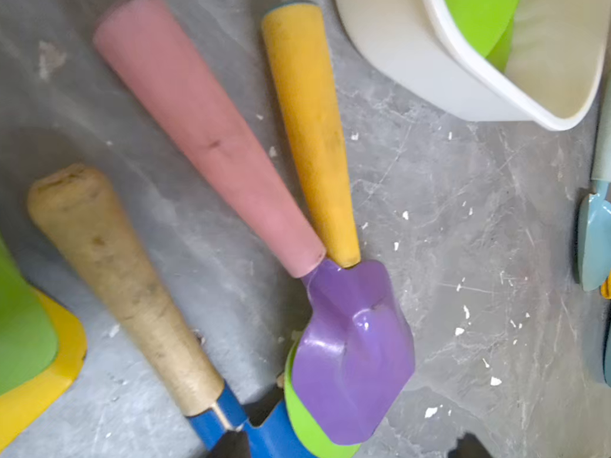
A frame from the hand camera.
1. Would a small pan to the left move the pink handle located at column 145, row 46 closer to the edge of the picture? Answer in JSON.
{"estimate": "no"}
2. Tapping the pink handle located at column 145, row 46 on its right side as the camera sees it: will that move the pink handle located at column 145, row 46 away from the yellow handle located at column 298, row 56? Answer in JSON.
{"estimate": "yes"}
3. If a fog effect that thickens with distance were added to this image, which of the purple blade or the pink handle located at column 145, row 46 would stay more clearly visible? Answer in JSON.
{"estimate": "the pink handle"}
4. If a function returns true when its first argument is nearer the camera, does `check(the pink handle located at column 145, row 46, the purple blade)` return true? Answer in JSON.
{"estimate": "yes"}
5. When handing tools across in bottom-to-top image order, which of the pink handle located at column 145, row 46 or the purple blade passes over last? Answer in JSON.
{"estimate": "the pink handle"}
